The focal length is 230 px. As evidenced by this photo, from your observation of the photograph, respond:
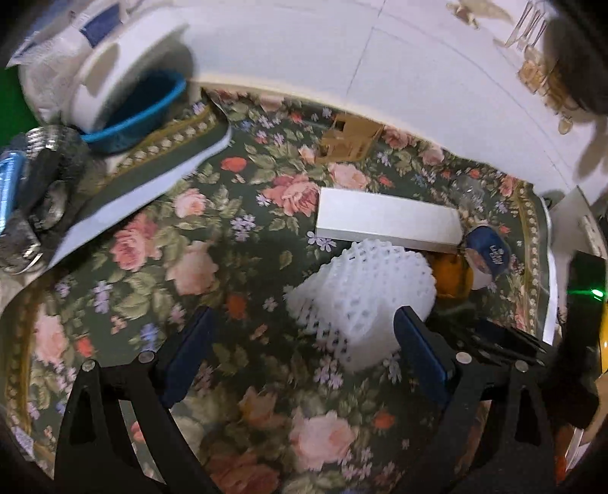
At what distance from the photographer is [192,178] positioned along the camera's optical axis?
0.682 feet

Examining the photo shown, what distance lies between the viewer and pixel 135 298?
144mm

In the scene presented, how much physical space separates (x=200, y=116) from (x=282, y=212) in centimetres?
17.2

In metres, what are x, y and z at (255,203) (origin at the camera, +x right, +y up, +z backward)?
(-0.046, 0.038, -0.212)

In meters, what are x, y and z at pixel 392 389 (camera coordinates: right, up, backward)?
(0.073, -0.120, -0.157)

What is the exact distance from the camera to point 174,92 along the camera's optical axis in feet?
0.671

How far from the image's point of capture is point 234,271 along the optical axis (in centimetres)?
17.7

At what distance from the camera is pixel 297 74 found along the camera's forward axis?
0.793 ft

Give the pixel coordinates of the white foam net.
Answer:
[365,296]

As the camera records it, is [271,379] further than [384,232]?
No

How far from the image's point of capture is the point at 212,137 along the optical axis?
231 mm

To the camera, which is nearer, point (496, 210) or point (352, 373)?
point (352, 373)

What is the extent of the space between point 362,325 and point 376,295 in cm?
2.2

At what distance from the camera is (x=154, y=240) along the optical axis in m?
0.170

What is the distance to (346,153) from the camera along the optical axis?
258mm

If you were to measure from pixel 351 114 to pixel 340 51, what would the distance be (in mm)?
93

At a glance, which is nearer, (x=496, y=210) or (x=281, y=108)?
(x=281, y=108)

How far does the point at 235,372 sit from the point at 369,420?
0.365ft
